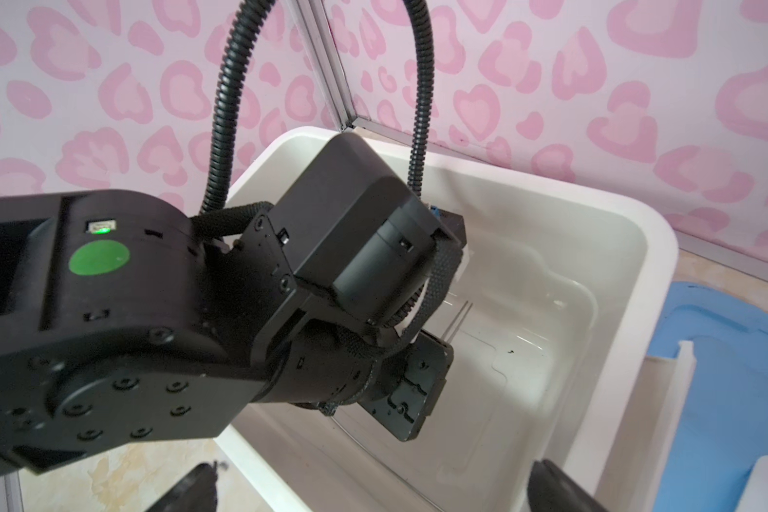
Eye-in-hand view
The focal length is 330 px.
Q1. How far off are the gripper fingertips from the long thin rod @ 411,486? In millimeters, please. Leave out the unit.
A1. 239

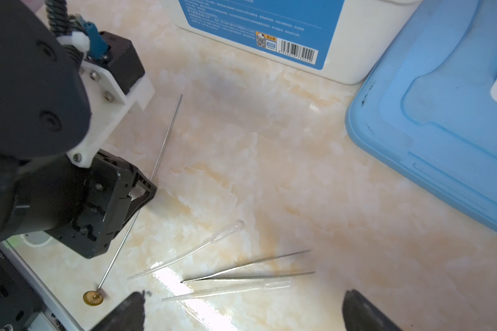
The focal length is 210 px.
Q2. How far off are the gripper fingertips from the tweezers @ 232,269? In millimeters, please. Leave out the unit.
A2. 130

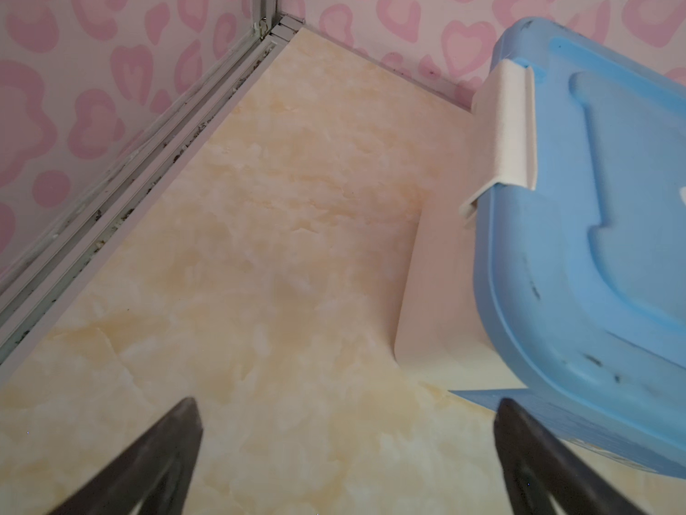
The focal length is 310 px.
Q3. How far off are the gripper fingertips from the blue lid @ 629,251? In millimeters, please. Leave out the unit.
A3. 144

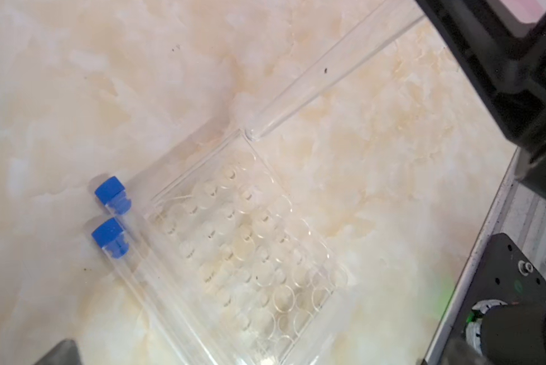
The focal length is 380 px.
Q4. How far off are the gripper fingertips from the rack @ 241,255? In millimeters, please. Leave out the unit.
A4. 167

